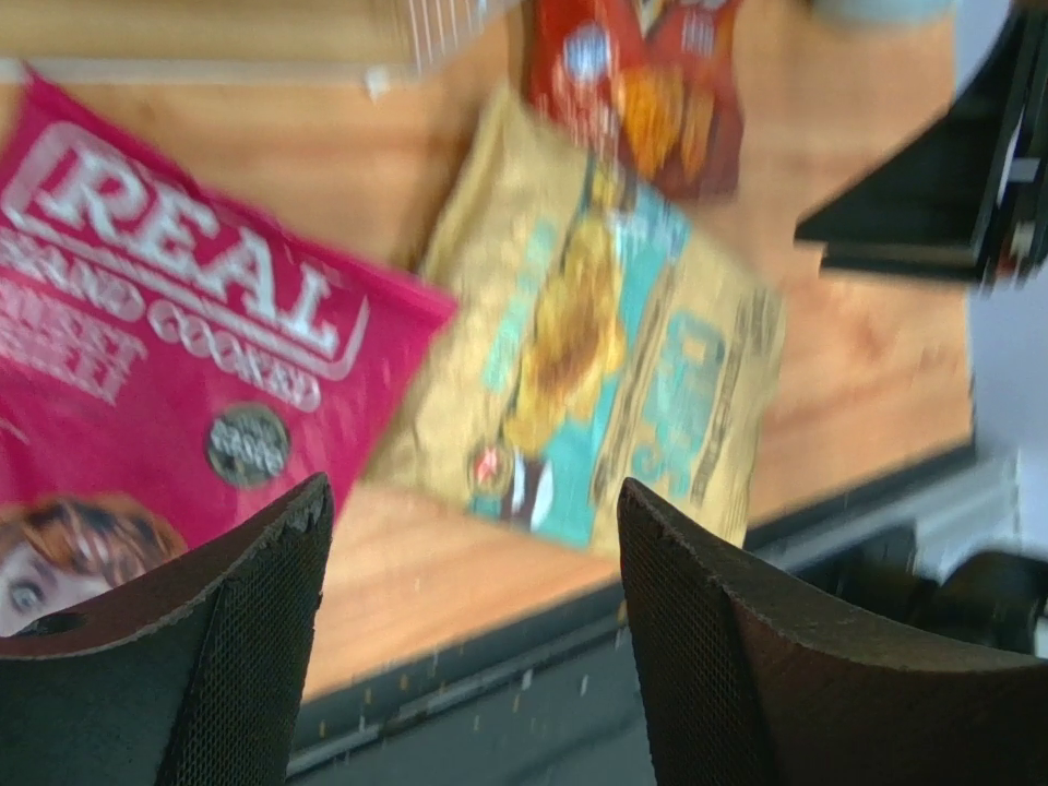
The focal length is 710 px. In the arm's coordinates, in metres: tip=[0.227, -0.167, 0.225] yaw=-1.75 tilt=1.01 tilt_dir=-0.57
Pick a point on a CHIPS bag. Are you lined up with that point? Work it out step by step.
CHIPS bag: pixel (634, 88)
Going straight down, the gripper lands at: (275, 456)
Error right in the image: about 0.193 m
Error up in the image: about 0.198 m
Image right, in the arm's axes = (cos(yaw), sin(yaw)) = (cos(-1.75), sin(-1.75)) = (-0.178, -0.984)
Image up, in the arm's axes = (-sin(yaw), cos(yaw)) = (0.984, -0.178)
Move = error right * image right + error up * image up = 0.193 * (-0.178, -0.984) + 0.198 * (0.984, -0.178) = (0.160, -0.225) m
Goal = tip + move = (0.227, -0.167) + (0.160, -0.225) = (0.387, -0.392) m
Distance to move = sqrt(0.160^2 + (-0.225)^2) = 0.276 m
Lined up (within 0.02 m)? 0.276 >= 0.02, so no
